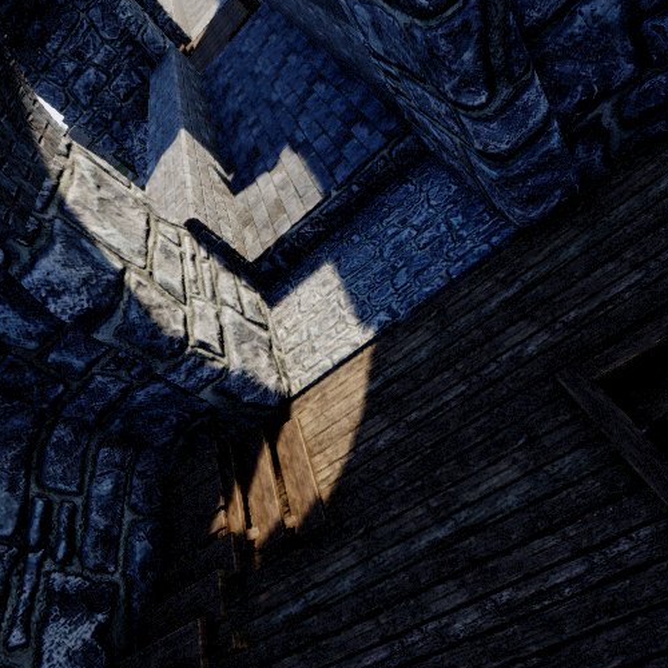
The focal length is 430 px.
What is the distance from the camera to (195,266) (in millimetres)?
4799

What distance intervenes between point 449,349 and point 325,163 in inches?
136

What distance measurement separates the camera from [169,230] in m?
4.82

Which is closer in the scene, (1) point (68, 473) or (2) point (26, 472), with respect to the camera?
(2) point (26, 472)

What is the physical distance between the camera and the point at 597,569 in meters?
2.61

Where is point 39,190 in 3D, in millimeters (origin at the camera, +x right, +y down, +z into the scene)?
(-2318, -1122, 3312)

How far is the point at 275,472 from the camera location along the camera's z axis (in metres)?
4.45

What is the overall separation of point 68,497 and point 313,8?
669cm

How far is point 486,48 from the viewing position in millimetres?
2761

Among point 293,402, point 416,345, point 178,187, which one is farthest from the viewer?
point 178,187

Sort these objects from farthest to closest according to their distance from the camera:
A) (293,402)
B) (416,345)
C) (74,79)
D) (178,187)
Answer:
(74,79), (178,187), (293,402), (416,345)

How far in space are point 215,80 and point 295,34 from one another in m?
3.33

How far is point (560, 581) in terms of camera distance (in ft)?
8.79

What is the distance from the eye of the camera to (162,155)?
7.31m

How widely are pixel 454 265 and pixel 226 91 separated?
8.89 meters

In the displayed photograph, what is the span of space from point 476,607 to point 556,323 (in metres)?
2.19

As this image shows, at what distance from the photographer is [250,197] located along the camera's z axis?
692 cm

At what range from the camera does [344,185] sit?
18.2 ft

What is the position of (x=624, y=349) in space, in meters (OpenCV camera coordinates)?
(2.02, 0.12, 3.09)

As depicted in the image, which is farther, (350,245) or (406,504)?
(350,245)

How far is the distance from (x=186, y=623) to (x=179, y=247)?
143 inches

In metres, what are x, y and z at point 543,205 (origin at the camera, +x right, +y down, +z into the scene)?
(1.73, -1.06, 3.72)

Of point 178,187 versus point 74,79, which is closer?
point 178,187
